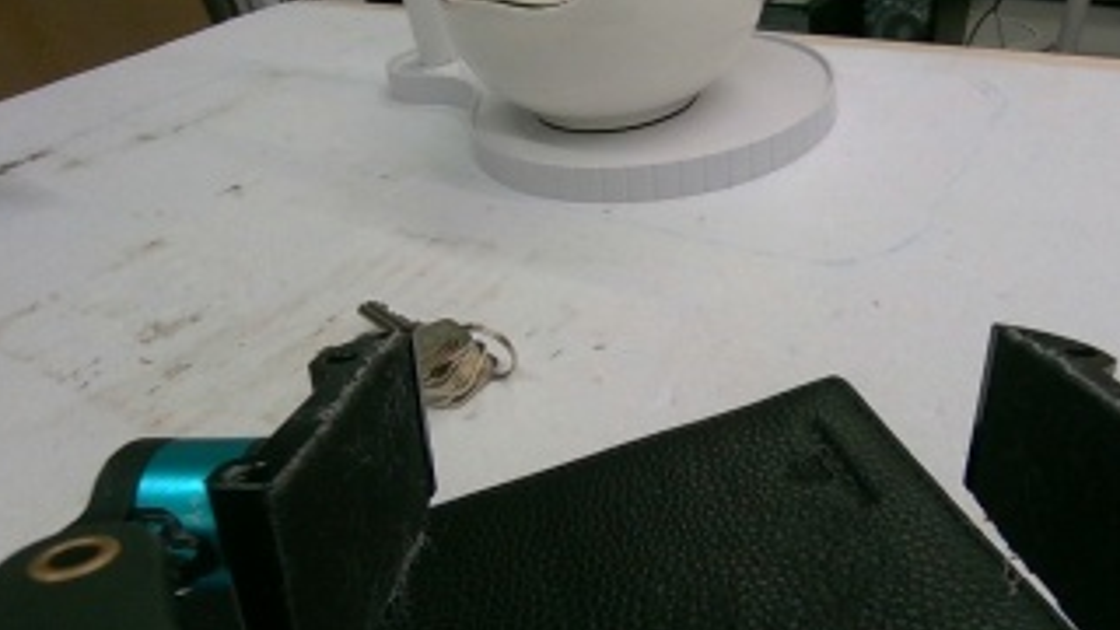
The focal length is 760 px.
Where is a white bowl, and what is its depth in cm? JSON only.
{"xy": [600, 61], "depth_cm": 28.0}
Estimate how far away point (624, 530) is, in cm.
15.5
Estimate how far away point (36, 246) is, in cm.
33.3
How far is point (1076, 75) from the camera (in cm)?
33.7
